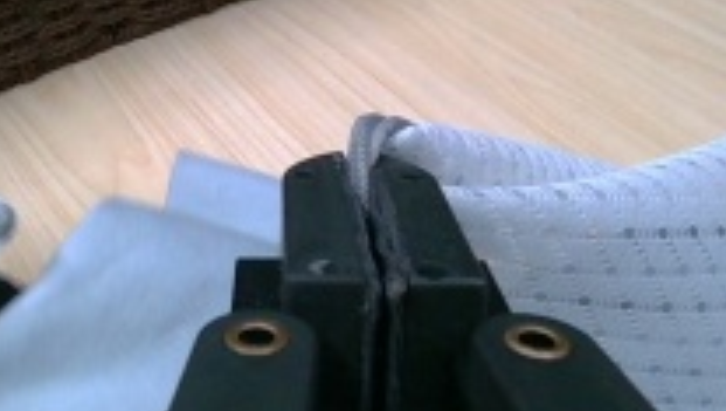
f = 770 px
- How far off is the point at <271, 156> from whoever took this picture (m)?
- Approximately 0.324 meters
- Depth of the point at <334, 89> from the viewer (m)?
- Approximately 0.355 meters
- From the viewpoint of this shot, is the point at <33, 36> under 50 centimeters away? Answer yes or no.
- Yes
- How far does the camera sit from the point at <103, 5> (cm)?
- Approximately 35.5 centimeters
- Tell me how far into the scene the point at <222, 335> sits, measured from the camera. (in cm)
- Approximately 7.0 centimeters
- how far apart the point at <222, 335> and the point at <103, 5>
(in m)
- Approximately 0.325 meters
